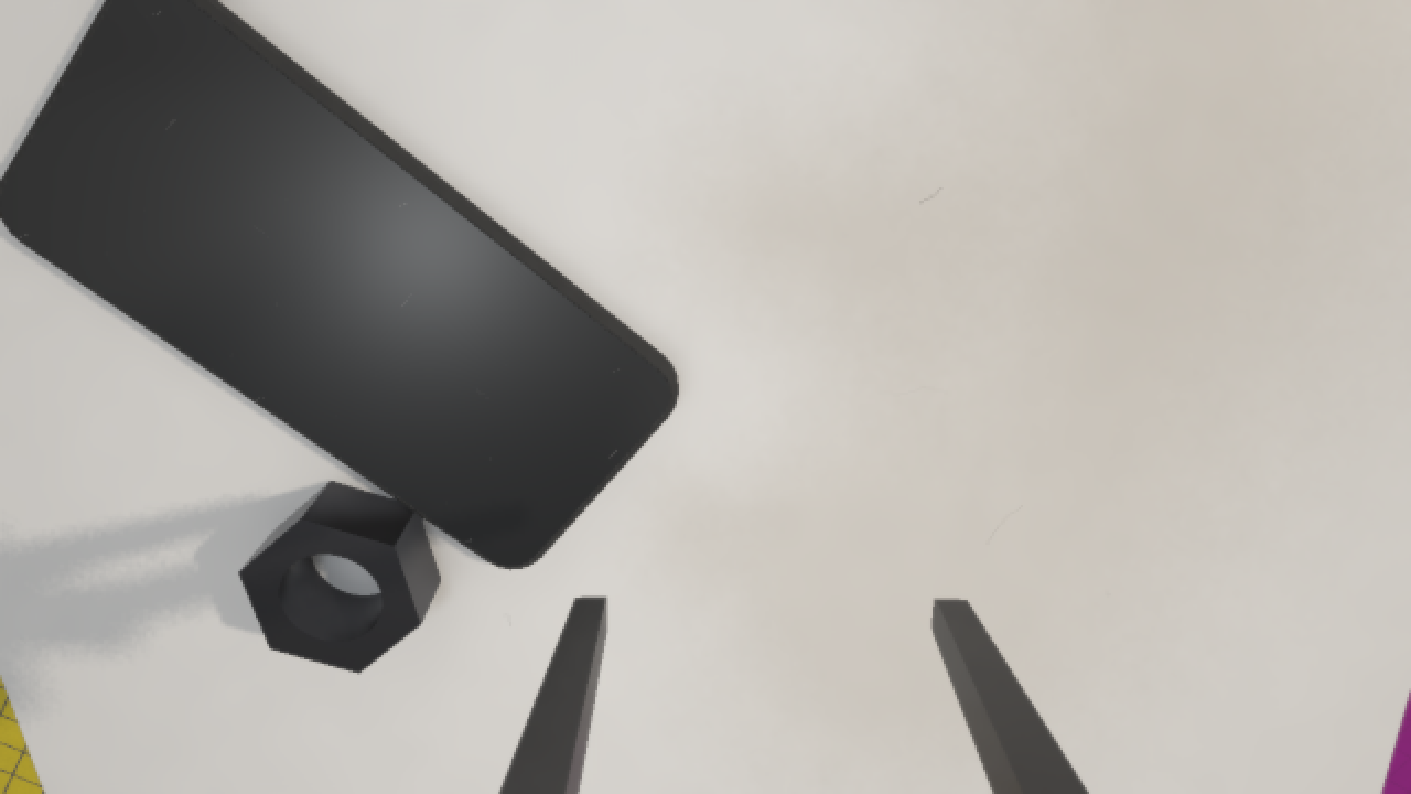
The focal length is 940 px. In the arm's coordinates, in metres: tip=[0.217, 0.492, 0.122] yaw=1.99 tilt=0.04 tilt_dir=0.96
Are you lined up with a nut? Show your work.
Nut: at (327, 609)
Going straight down, the gripper lands at: (741, 405)
Error right in the image ≈ -0.106 m
Error up in the image ≈ -0.051 m
Image right, in the arm's axes = (cos(yaw), sin(yaw)) = (cos(1.99), sin(1.99)) = (-0.407, 0.913)
Image up, in the arm's axes = (-sin(yaw), cos(yaw)) = (-0.913, -0.407)
Move = error right * image right + error up * image up = -0.106 * (-0.407, 0.913) + (-0.051) * (-0.913, -0.407) = (0.090, -0.076) m
Target = tip + move = (0.217, 0.492) + (0.090, -0.076) = (0.307, 0.416) m
Length of the move = sqrt(0.090^2 + (-0.076)^2) = 0.118 m
Lined up (within 0.02 m)? 0.118 >= 0.02, so no
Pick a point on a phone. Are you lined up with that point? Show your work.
Phone: at (331, 276)
Going straight down, the gripper lands at: (741, 405)
Error right in the image ≈ -0.093 m
Error up in the image ≈ 0.035 m
Image right, in the arm's axes = (cos(yaw), sin(yaw)) = (cos(1.99), sin(1.99)) = (-0.407, 0.913)
Image up, in the arm's axes = (-sin(yaw), cos(yaw)) = (-0.913, -0.407)
Move = error right * image right + error up * image up = -0.093 * (-0.407, 0.913) + 0.035 * (-0.913, -0.407) = (0.006, -0.099) m
Target = tip + move = (0.217, 0.492) + (0.006, -0.099) = (0.223, 0.393) m
Length of the move = sqrt(0.006^2 + (-0.099)^2) = 0.099 m
Lined up (within 0.02 m)? 0.099 >= 0.02, so no
